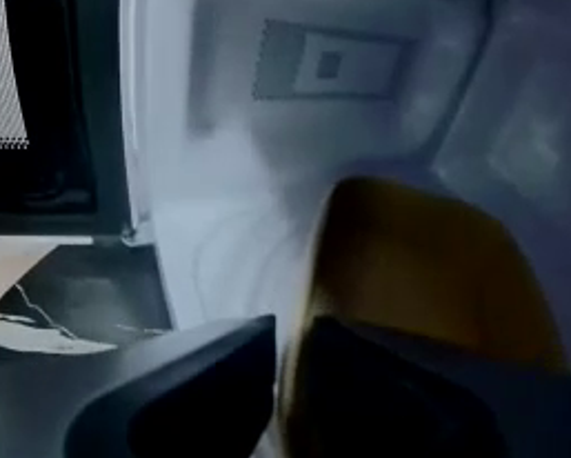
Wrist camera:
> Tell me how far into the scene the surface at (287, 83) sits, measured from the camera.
19.5 cm
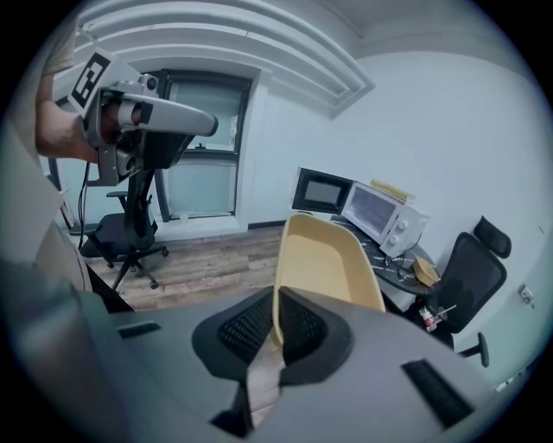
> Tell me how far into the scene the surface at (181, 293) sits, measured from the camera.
79.1 cm
